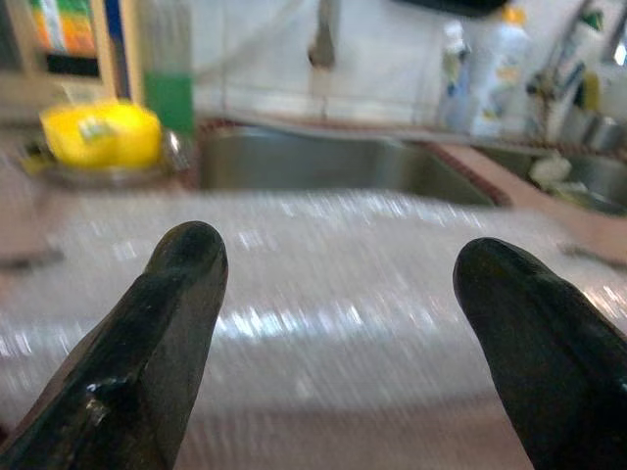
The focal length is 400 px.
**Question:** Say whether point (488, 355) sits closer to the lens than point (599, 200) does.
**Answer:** yes

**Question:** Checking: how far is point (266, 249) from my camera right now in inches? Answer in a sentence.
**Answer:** Relative to the camera, point (266, 249) sits at a depth of 11.9 inches.

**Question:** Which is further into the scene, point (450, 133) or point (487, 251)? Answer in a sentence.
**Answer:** Between point (487, 251) and point (450, 133), the one that lies farther from the camera is point (450, 133).

